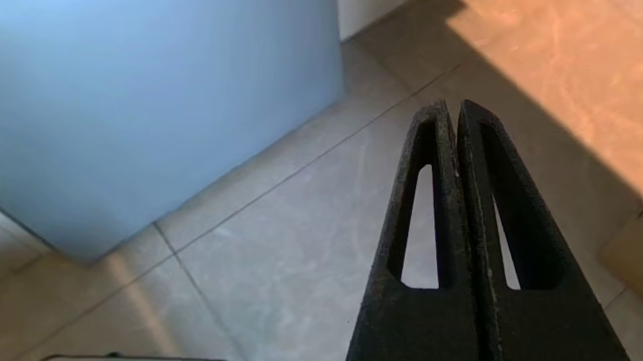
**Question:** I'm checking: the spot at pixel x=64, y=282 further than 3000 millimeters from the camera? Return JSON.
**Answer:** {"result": false}

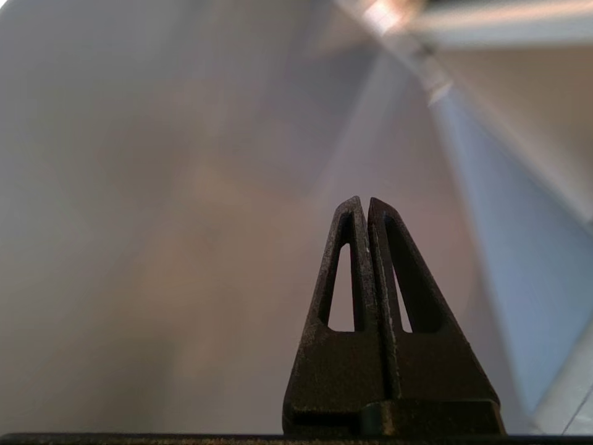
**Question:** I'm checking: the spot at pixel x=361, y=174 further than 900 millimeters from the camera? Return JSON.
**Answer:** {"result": false}

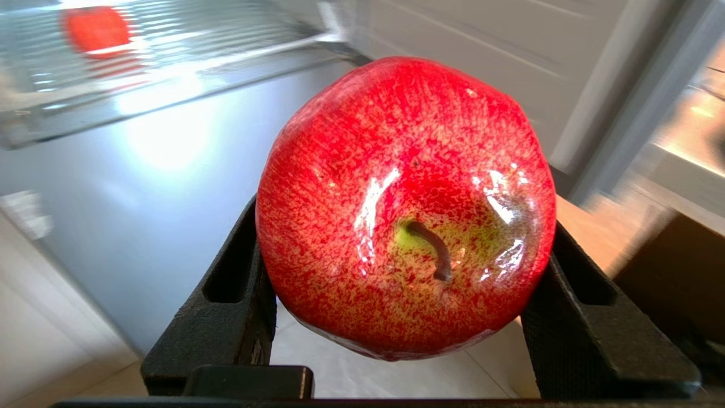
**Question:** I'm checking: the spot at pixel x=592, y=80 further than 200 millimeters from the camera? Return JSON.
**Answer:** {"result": true}

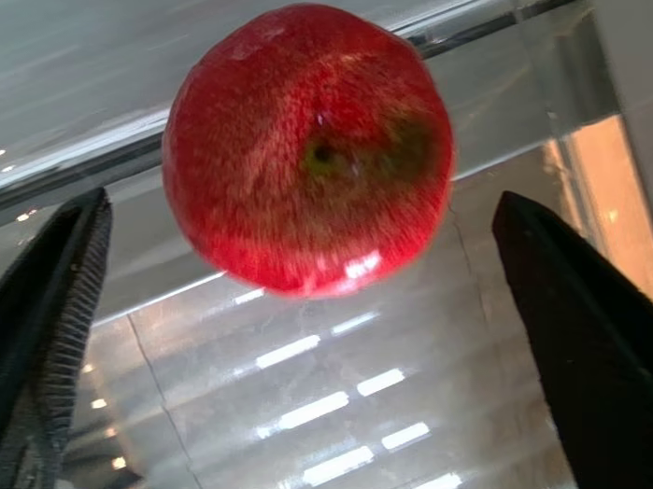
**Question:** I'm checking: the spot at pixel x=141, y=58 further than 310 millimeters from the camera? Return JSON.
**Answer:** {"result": false}

